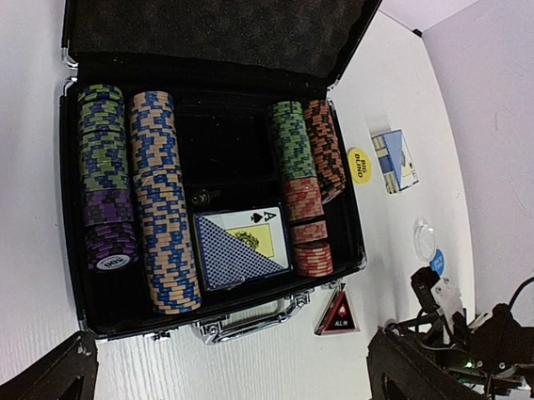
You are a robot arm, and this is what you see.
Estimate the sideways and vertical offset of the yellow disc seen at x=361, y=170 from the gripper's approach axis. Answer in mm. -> Right: 172 millimeters; down: 65 millimeters
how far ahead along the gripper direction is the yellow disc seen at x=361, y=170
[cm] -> 32.3 centimeters
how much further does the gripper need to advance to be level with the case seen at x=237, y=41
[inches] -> 10.1 inches
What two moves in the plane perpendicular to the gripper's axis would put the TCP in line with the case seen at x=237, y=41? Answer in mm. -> Right: 3 millimeters; up: 94 millimeters
